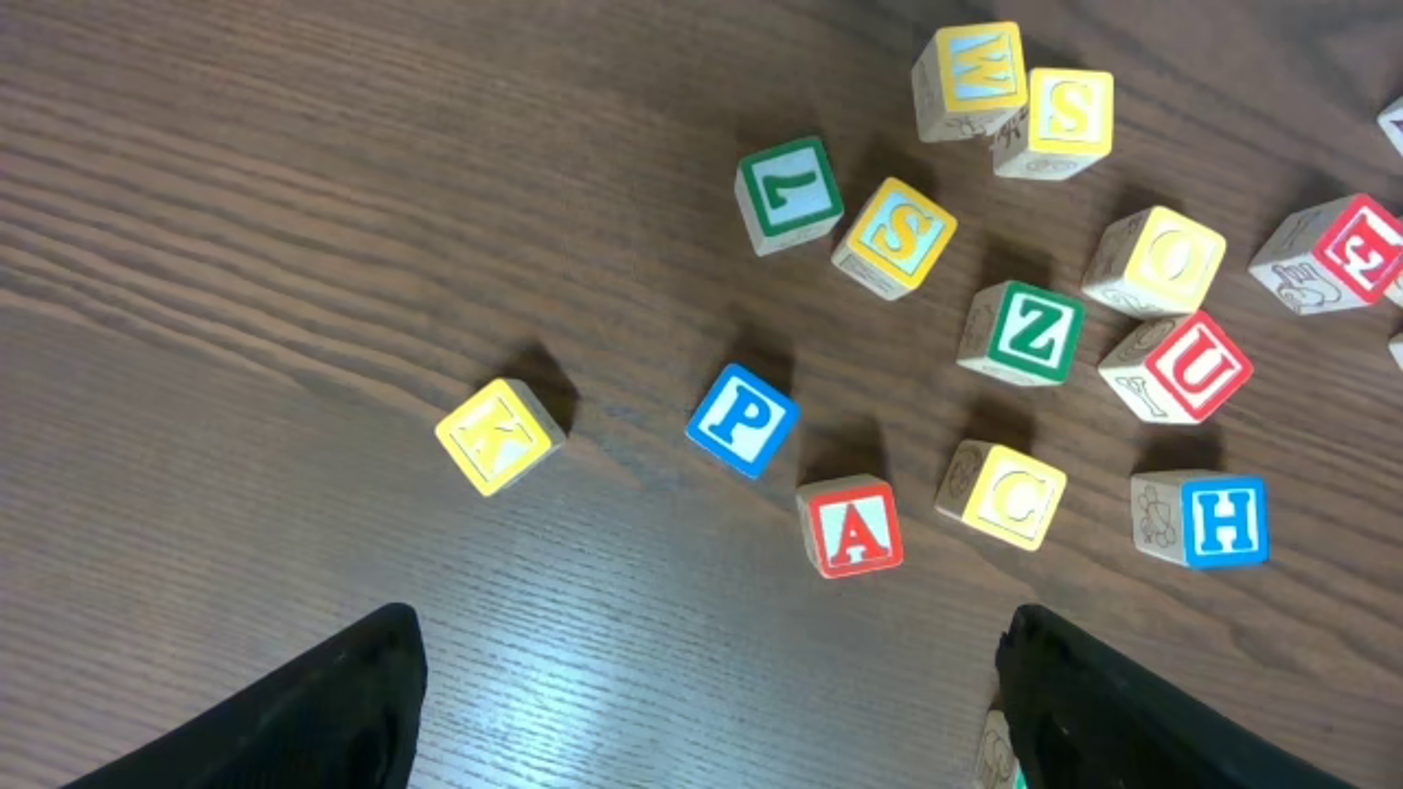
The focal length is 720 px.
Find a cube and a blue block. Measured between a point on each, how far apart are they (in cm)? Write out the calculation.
Cube: pixel (1020, 338), depth ≈ 24.8 cm
Blue block: pixel (748, 415), depth ≈ 24.5 cm
Offset in the image plane ≈ 9.9 cm
Depth offset = 24.8 - 24.5 = 0.3 cm
Distance = √(offset in the image plane² + depth offset²) = √(9.9² + 0.3²) = 9.9 cm
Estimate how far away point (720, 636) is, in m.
0.275
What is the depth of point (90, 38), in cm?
27.2
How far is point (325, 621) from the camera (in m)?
0.271
